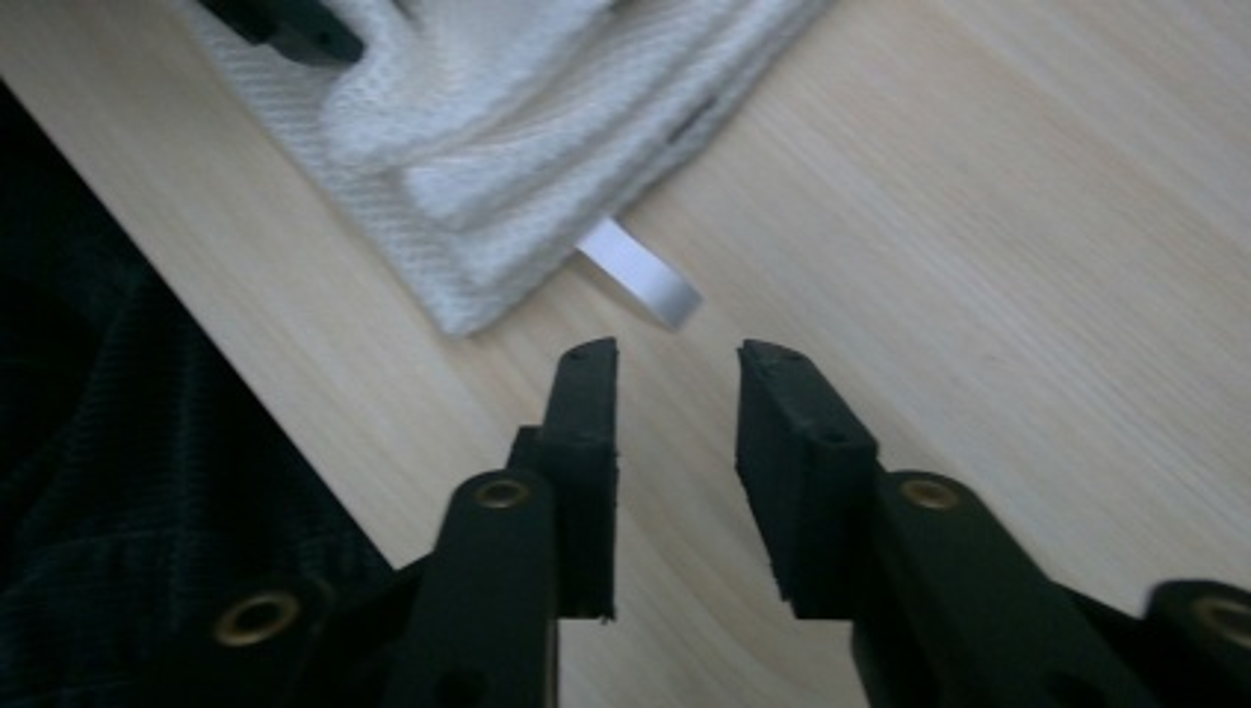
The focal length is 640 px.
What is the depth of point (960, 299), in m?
0.146
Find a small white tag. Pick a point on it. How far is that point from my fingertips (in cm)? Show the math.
Where the fingertips would meet: at (675, 391), depth ~ 11.2 cm
Small white tag: at (635, 272), depth ~ 15.2 cm
Forward = object depth - fingertip depth = 15.2 - 11.2 = 4.0 cm
Right of the fingertips ~ -0.6 cm
Down from the fingertips ~ -2.6 cm
Total distance = sqrt(forward**2 + right**2 + down**2) = sqrt(4.0**2 + (-0.6)**2 + (-2.6)**2) = 4.8 cm
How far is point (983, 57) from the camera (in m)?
0.155
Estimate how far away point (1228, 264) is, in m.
0.143
